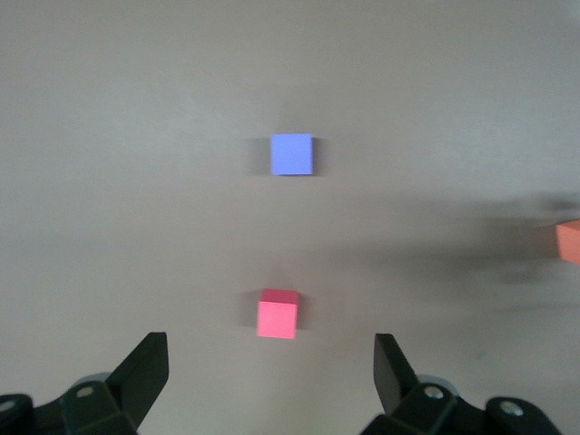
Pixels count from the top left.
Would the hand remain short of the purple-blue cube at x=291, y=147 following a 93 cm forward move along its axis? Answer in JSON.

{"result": false}

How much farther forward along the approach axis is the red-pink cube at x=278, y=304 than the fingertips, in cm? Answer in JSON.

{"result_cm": 40.3}

